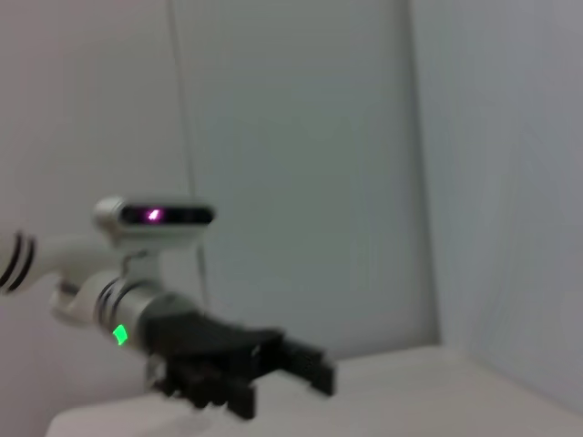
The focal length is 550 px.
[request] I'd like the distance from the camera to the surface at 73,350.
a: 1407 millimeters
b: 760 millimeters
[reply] b
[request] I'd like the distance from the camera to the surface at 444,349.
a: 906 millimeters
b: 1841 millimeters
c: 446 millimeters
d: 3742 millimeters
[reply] a
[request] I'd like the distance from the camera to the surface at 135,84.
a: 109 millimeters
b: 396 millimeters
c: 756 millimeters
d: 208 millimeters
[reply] c
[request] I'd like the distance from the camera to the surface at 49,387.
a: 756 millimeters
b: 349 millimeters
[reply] a
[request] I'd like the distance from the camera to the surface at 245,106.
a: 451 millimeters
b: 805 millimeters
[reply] b
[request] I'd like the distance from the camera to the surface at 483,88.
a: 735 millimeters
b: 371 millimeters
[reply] a
